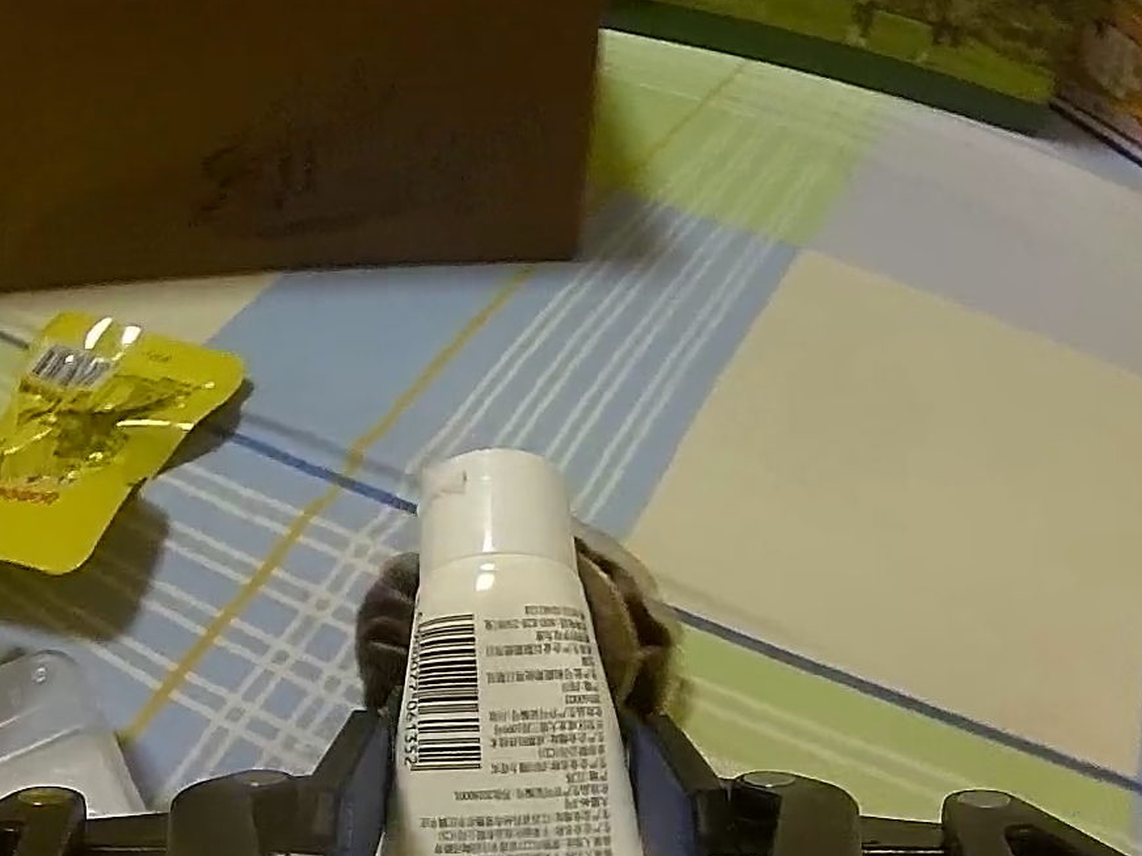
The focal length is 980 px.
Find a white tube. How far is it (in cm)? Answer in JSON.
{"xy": [510, 846], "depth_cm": 12.2}
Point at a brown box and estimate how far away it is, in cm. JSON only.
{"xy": [285, 41], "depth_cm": 25.6}
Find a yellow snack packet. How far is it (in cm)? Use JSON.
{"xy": [109, 396], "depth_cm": 26.3}
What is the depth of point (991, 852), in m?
0.08
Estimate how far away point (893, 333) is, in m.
0.31
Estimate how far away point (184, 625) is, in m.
0.23
